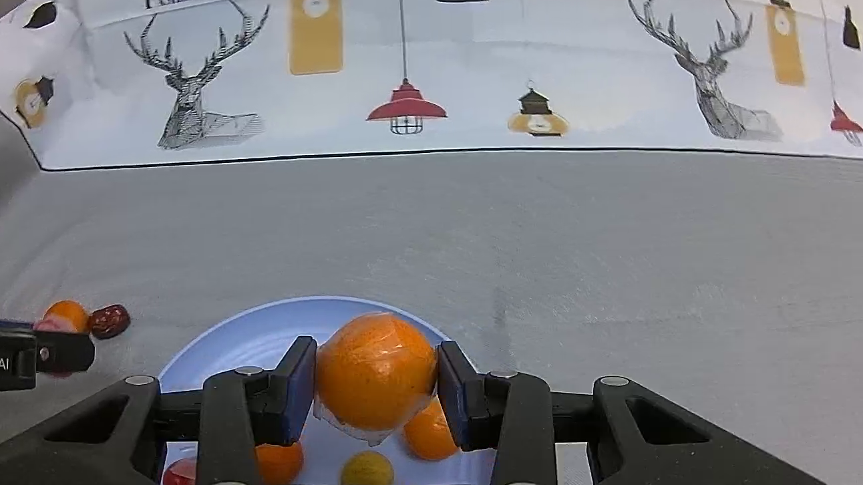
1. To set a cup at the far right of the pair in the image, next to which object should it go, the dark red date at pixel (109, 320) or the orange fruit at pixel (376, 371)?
the orange fruit
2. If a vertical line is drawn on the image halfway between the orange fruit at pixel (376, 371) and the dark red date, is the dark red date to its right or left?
left
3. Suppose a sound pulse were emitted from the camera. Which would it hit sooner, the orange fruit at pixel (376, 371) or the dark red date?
the orange fruit
